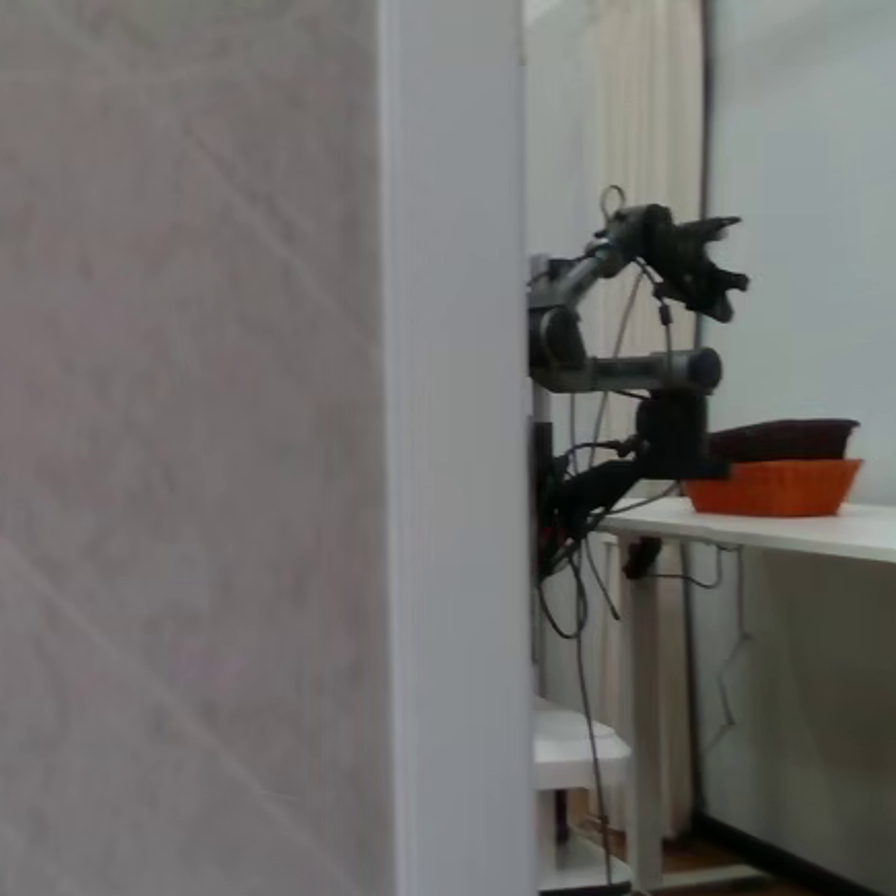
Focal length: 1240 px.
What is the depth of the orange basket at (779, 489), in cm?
170.8
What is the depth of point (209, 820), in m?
0.47
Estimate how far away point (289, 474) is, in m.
0.47
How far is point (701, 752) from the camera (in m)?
2.20
